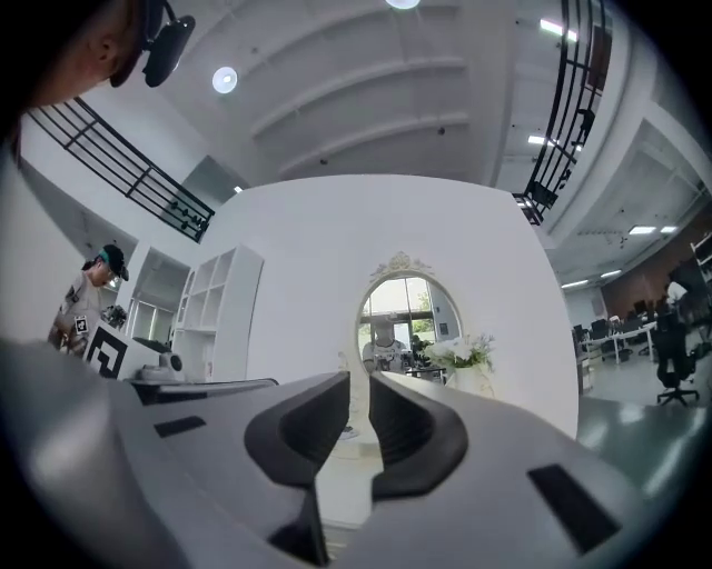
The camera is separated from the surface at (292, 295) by 92.3 cm.
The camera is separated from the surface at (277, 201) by 137.7 cm.
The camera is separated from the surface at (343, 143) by 288.7 cm.
